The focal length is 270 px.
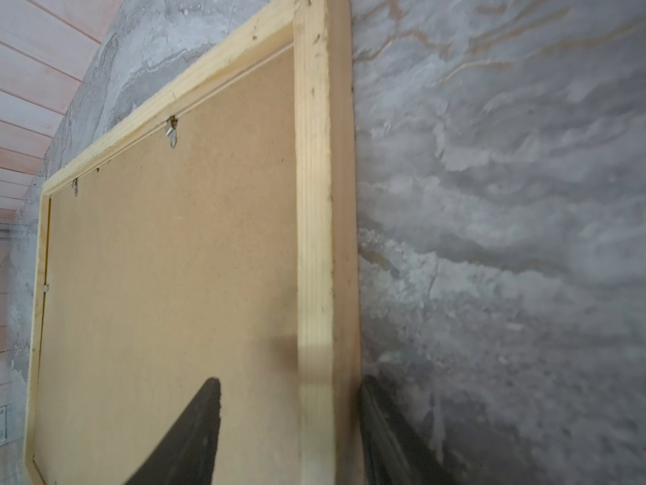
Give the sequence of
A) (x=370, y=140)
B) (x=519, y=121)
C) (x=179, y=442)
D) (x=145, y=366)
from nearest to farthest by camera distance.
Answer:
1. (x=179, y=442)
2. (x=519, y=121)
3. (x=370, y=140)
4. (x=145, y=366)

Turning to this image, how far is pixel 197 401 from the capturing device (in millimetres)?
77

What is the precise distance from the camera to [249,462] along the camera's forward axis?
0.380 ft

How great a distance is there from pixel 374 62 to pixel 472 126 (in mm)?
44

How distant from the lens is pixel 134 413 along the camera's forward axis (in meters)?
0.167

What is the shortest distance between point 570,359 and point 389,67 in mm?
98

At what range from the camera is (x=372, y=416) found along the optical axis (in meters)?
0.081

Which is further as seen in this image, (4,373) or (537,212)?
(4,373)

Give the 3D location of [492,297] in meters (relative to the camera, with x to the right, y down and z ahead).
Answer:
(0.047, 0.015, 0.084)

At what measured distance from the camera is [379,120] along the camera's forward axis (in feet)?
0.338

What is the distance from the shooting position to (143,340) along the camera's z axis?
0.545 ft

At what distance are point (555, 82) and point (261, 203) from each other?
0.100 metres

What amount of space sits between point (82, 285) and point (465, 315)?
0.306 metres

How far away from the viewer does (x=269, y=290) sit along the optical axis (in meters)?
0.115

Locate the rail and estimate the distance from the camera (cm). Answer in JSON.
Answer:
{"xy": [318, 211], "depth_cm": 9.1}

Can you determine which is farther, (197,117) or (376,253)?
(197,117)

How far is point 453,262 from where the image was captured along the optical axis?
8.9 cm

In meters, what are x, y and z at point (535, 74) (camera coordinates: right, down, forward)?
(0.057, -0.043, 0.081)
